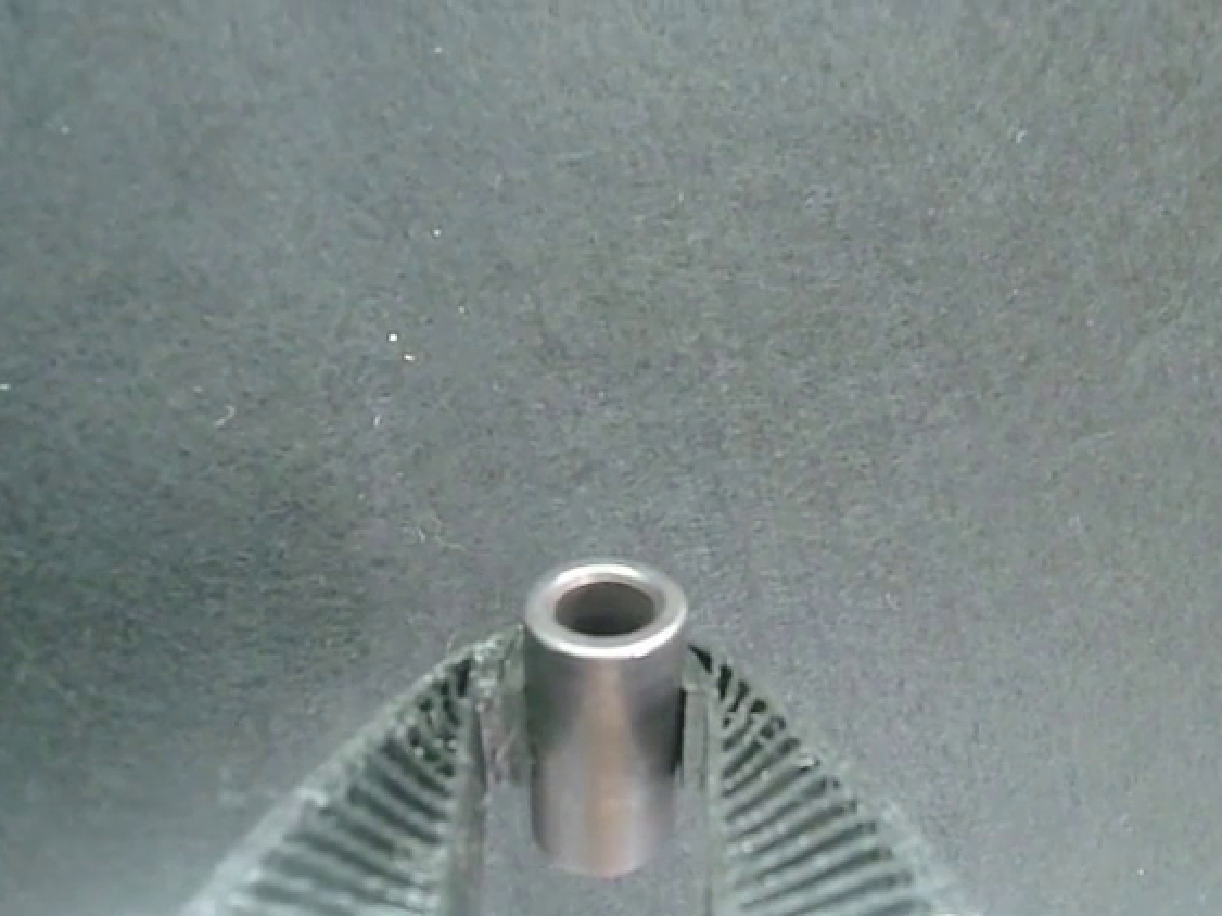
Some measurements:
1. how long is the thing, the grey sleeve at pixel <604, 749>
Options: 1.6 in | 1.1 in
1.6 in
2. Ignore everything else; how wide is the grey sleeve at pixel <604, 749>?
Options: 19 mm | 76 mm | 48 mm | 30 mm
19 mm
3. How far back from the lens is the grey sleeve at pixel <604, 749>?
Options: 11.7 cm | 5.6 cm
11.7 cm
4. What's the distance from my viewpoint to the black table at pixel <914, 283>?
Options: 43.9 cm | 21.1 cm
21.1 cm
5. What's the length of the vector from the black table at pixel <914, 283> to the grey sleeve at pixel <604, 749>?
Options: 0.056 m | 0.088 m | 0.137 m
0.137 m
